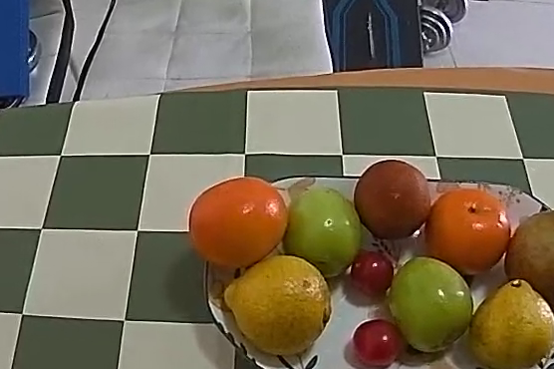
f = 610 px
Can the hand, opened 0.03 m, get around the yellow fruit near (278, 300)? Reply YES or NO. NO.
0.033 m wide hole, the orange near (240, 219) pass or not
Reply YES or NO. NO.
